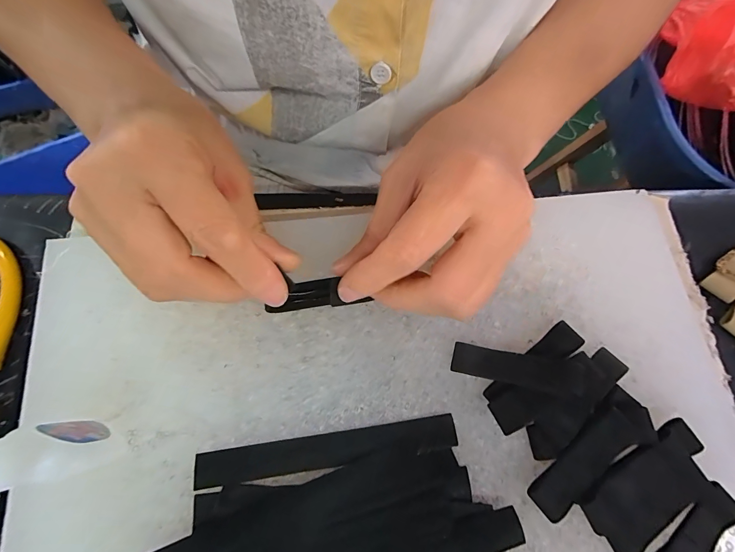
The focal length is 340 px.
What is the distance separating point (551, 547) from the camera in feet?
0.522

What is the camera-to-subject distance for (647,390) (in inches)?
7.05

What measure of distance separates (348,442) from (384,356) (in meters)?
0.045

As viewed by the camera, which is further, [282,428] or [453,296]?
[282,428]

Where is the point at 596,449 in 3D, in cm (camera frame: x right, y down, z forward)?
(10.6, 8.0, 15.8)

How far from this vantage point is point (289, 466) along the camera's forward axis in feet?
0.530

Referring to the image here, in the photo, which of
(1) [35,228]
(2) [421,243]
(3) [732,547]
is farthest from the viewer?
(1) [35,228]

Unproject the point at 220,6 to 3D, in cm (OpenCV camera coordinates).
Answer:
(-7.6, -13.9, 17.6)

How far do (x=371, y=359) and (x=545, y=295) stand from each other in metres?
0.106

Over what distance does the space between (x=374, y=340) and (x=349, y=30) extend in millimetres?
168

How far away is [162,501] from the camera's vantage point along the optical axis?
0.155m

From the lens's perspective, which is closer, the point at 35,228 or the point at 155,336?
the point at 155,336

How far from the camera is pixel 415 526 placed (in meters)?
0.150

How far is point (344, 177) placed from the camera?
0.309 metres

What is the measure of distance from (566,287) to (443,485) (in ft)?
0.412

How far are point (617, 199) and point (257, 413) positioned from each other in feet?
0.805

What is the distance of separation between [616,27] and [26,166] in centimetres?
122.6

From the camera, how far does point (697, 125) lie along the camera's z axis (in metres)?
0.415

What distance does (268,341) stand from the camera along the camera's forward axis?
178mm

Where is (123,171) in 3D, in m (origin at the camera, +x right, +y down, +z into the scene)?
(-0.086, -0.037, 0.120)

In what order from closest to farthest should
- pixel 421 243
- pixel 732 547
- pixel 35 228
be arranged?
pixel 421 243
pixel 732 547
pixel 35 228

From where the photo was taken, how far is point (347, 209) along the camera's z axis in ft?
0.738

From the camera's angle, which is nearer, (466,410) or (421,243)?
(421,243)
